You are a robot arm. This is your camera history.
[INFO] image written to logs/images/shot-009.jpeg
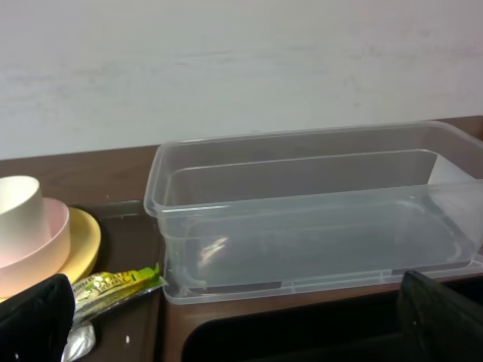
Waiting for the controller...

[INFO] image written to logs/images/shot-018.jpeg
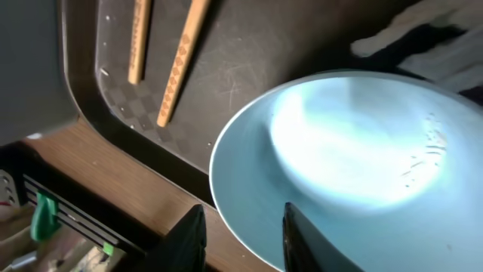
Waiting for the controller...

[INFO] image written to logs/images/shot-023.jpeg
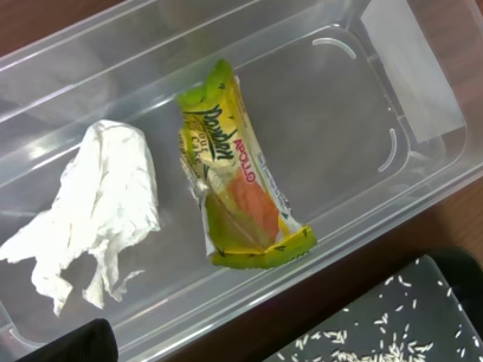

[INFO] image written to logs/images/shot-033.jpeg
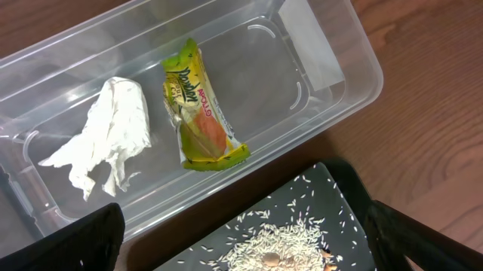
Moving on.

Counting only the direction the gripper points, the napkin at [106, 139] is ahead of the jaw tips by 12.4 centimeters.
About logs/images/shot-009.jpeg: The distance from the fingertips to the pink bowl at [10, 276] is 27.7 centimeters.
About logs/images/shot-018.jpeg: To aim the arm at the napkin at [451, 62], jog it 9.0 centimeters right and 5.6 centimeters up.
